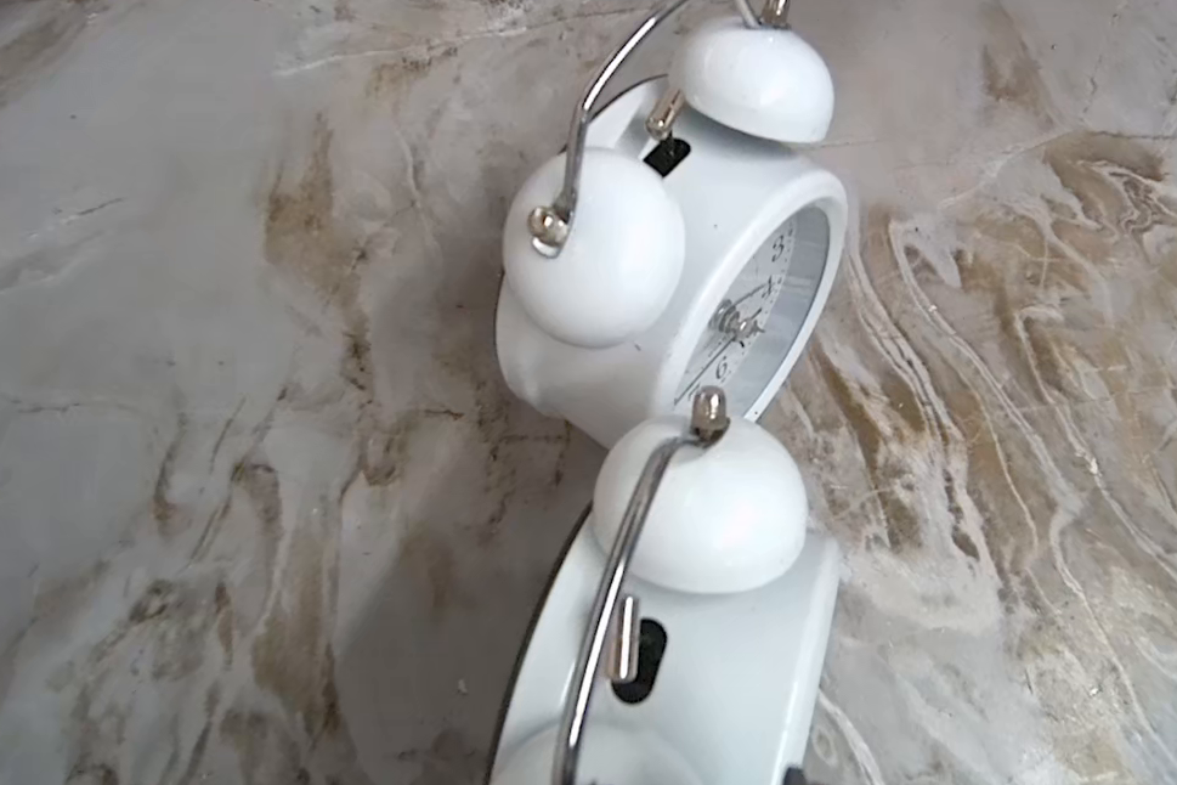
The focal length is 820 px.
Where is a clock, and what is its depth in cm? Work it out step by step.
Position in the image: (675, 232)
Opposite edges: (572, 422), (798, 36)
Span in pixels = sqrt((798 - 572)^2 + (422 - 36)^2) = 447 px
Actual span ≈ 9.0 cm
Distance from the camera = focal length * actual span / span in pixels = 820 * 9.0 / 447 = 16.5 cm
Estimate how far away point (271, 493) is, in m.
0.216
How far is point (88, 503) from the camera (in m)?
0.210
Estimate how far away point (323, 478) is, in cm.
21.9
